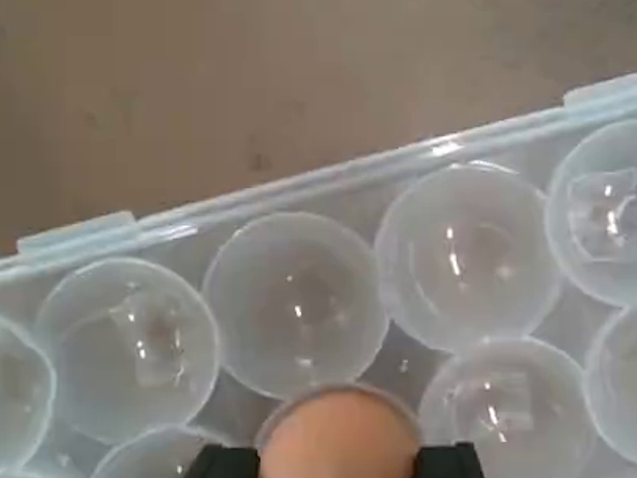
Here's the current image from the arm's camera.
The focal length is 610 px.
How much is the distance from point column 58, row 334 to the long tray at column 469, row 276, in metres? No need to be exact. Roughly 0.12 m.
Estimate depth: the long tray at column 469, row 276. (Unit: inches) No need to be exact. Roughly 7 in.
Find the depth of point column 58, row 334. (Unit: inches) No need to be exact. Roughly 7 in.
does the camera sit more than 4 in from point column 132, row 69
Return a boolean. True
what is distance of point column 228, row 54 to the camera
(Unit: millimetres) Roughly 192 mm.
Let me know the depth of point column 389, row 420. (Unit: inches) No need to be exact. Roughly 5 in.
